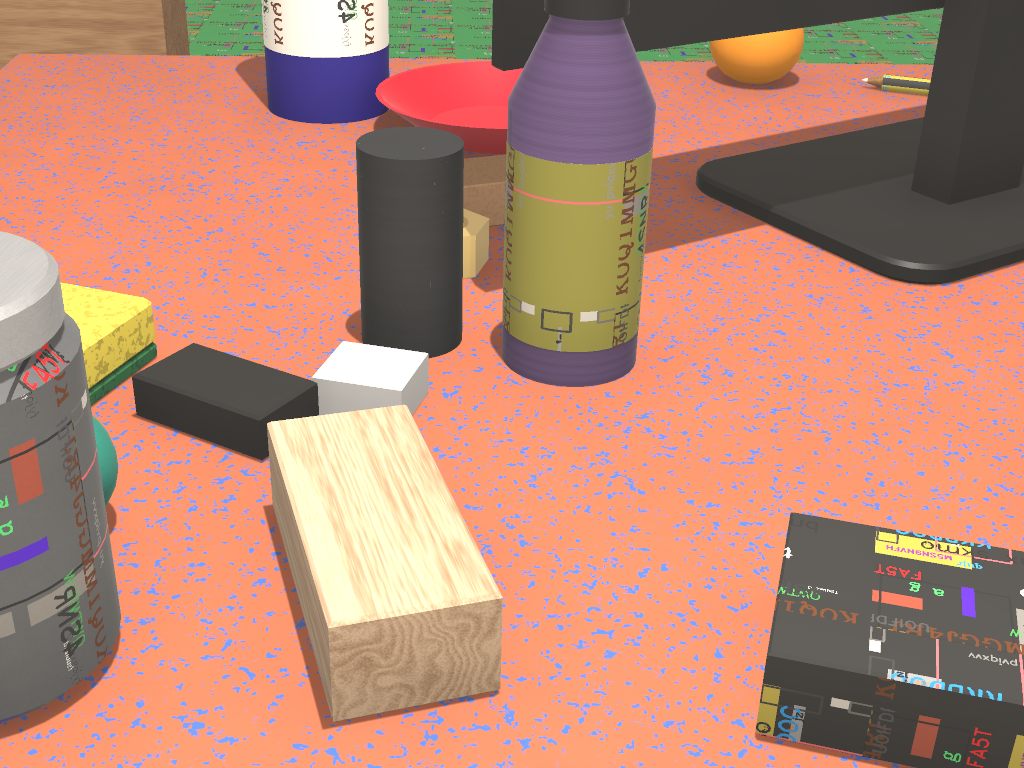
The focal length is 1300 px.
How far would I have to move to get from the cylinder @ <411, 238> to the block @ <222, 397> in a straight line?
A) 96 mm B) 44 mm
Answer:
A) 96 mm
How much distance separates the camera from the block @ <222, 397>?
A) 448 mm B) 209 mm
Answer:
A) 448 mm
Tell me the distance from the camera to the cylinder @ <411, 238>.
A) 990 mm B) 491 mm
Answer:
B) 491 mm
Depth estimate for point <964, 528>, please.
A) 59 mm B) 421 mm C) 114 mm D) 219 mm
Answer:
B) 421 mm
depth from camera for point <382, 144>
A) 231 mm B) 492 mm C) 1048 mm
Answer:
B) 492 mm
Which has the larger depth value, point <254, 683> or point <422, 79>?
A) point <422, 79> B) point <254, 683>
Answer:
A) point <422, 79>
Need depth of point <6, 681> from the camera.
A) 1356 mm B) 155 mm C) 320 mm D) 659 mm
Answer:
C) 320 mm
